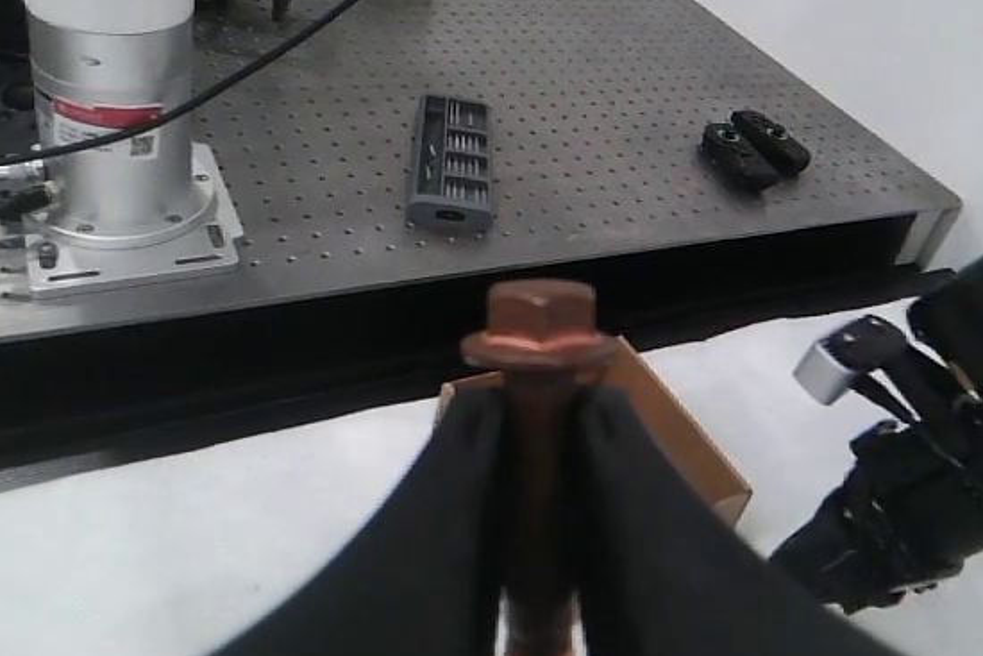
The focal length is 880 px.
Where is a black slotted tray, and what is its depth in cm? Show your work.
Pixel: (453, 161)
Endpoints: (412, 161), (490, 170)
Size in pixels = √((490 - 412)² + (170 - 161)²) = 79 px
Physical size ≈ 6.4 cm
Depth = focal length · physical size / size in pixels = 880 · 6.4 / 79 = 71.3 cm
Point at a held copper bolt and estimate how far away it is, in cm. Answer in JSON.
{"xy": [529, 329], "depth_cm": 10.8}
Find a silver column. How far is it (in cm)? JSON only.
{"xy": [109, 38], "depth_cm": 50.9}
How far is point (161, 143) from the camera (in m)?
0.56
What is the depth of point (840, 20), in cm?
101.7
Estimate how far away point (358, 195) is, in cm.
69.5
